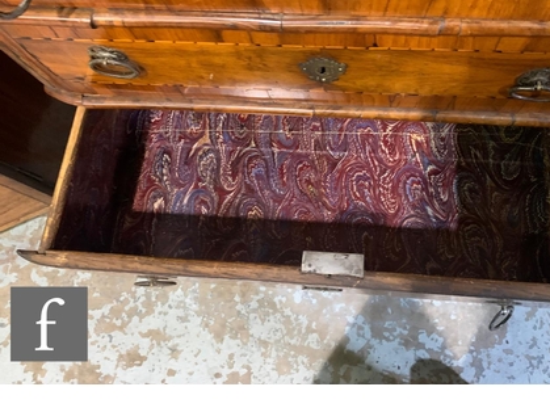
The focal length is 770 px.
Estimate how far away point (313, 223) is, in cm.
136.9
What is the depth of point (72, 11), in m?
0.906
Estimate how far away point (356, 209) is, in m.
1.382
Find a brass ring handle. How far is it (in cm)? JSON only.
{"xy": [537, 85], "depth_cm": 98.9}
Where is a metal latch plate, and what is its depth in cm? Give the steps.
Position in the image: (334, 264)
Edge pixels: (301, 261), (364, 265)
Size in pixels = √((364 - 301)² + (265 - 261)²) = 63 px
Actual size ≈ 8.5 cm
Depth = focal length · actual size / size in pixels = 770 · 8.5 / 63 = 103.9 cm
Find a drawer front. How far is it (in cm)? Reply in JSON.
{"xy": [353, 76], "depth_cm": 102.5}
